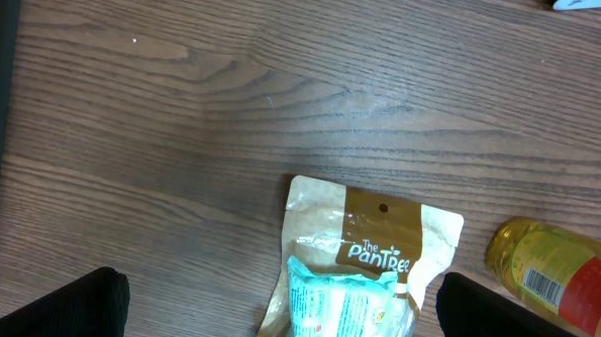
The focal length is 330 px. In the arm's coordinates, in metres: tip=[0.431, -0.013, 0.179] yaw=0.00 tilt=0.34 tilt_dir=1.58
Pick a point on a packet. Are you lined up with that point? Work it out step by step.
Packet: pixel (357, 231)
Going straight down, the gripper lands at: (278, 185)
Gap right in the picture ≈ 0.059 m
Gap up in the picture ≈ -0.028 m
Picture right, in the arm's axes = (cos(yaw), sin(yaw)) = (cos(0.00), sin(0.00)) = (1.000, 0.000)
Picture up, in the arm's axes = (-sin(yaw), cos(yaw)) = (0.000, 1.000)
Move = gap right × picture right + gap up × picture up = 0.059 × (1.000, 0.000) + (-0.028) × (0.000, 1.000) = (0.059, -0.028) m
Goal = tip + move = (0.431, -0.013) + (0.059, -0.028) = (0.490, -0.041) m
Distance to move = √(0.059² + (-0.028)²) = 0.065 m
Lined up (within 0.02 m)? 0.065 ≥ 0.02, so no
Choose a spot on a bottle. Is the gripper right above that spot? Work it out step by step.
Bottle: pixel (541, 259)
Going straight down, the gripper lands at: (278, 185)
Gap right in the picture ≈ 0.190 m
Gap up in the picture ≈ -0.044 m
Picture right, in the arm's axes = (cos(yaw), sin(yaw)) = (cos(0.00), sin(0.00)) = (1.000, 0.000)
Picture up, in the arm's axes = (-sin(yaw), cos(yaw)) = (0.000, 1.000)
Move = gap right × picture right + gap up × picture up = 0.190 × (1.000, 0.000) + (-0.044) × (0.000, 1.000) = (0.190, -0.044) m
Goal = tip + move = (0.431, -0.013) + (0.190, -0.044) = (0.621, -0.057) m
Distance to move = √(0.190² + (-0.044)²) = 0.195 m
Lined up (within 0.02 m)? 0.195 ≥ 0.02, so no
